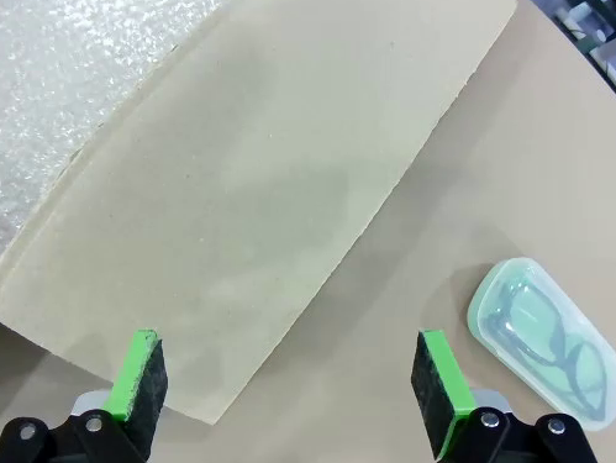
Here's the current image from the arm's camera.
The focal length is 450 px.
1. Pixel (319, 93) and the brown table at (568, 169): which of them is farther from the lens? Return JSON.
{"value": "brown table at (568, 169)"}
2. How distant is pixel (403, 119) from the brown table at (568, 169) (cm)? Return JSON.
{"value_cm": 16.5}
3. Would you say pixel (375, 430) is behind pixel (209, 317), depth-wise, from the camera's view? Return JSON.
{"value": true}
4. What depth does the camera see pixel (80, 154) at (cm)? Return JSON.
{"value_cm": 13.5}
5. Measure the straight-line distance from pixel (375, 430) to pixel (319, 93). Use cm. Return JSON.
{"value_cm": 19.3}
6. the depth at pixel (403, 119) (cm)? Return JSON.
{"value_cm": 22.6}
